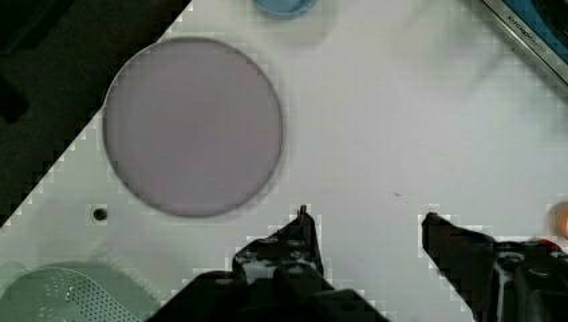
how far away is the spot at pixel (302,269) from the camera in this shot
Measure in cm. 11.0 centimetres.
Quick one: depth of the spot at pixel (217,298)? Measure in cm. 9.6 centimetres.
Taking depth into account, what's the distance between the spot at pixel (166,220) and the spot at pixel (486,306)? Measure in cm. 45.6 centimetres.
